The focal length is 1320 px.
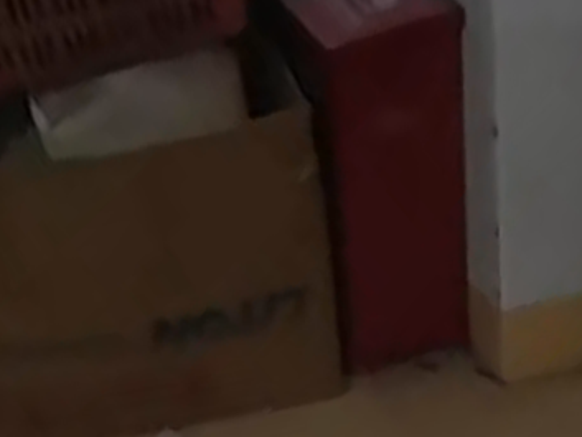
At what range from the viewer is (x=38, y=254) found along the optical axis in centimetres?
164.8

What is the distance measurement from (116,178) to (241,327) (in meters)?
0.252

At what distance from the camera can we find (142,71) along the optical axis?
1542mm

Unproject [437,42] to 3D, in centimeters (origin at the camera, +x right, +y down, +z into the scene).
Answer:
(17.9, -21.4, 161.7)

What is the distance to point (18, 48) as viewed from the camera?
4.876ft

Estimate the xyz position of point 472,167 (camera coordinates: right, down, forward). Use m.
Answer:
(0.221, -0.062, 1.608)

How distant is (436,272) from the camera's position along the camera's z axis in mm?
1735

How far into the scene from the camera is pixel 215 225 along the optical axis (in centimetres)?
165.6

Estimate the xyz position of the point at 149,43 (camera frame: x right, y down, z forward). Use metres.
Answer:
(-0.160, -0.197, 1.515)

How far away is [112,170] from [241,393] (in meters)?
0.340

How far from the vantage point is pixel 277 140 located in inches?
63.97

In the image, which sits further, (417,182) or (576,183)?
(417,182)

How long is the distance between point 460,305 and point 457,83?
30.2cm

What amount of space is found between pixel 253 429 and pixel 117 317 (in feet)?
0.751

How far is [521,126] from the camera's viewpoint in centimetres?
152.8

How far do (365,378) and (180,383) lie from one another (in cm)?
26.0

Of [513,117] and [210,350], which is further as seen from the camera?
[210,350]

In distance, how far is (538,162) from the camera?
1.541 metres

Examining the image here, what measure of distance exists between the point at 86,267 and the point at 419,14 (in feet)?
1.686

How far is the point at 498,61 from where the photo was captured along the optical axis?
151.5cm

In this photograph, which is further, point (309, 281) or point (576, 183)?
point (309, 281)
